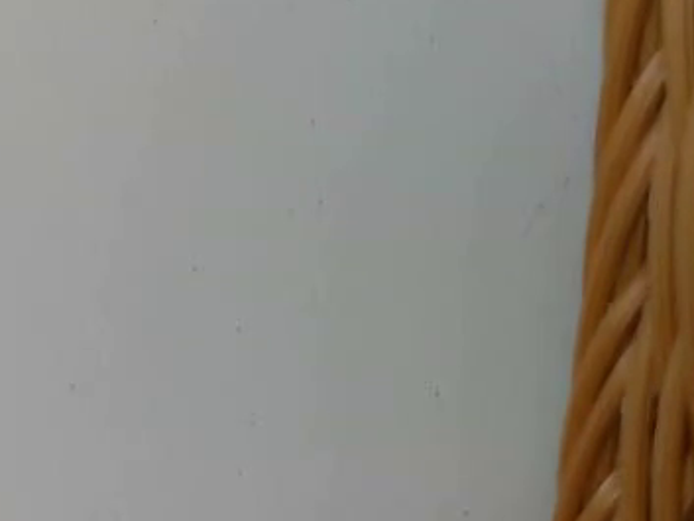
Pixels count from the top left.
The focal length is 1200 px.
Input: Can you measure the spot at pixel <162, 193> to the spot at pixel <57, 266> (millimeters)? Return JSON.
Output: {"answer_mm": 23}
Input: I'd like the distance from the camera to the spot at pixel <18, 280>. Measure in millimeters. Return JSON.
Output: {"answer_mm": 213}
Input: I'm checking: the spot at pixel <260, 400> further than 400mm from the camera? Return JSON.
Output: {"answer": false}
Input: Find out if the spot at pixel <57, 266> is farther than 300mm from the camera
Return JSON.
Output: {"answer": false}
Input: depth from camera for the spot at pixel <148, 433>
Measure in millimeters. Return JSON.
Output: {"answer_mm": 227}
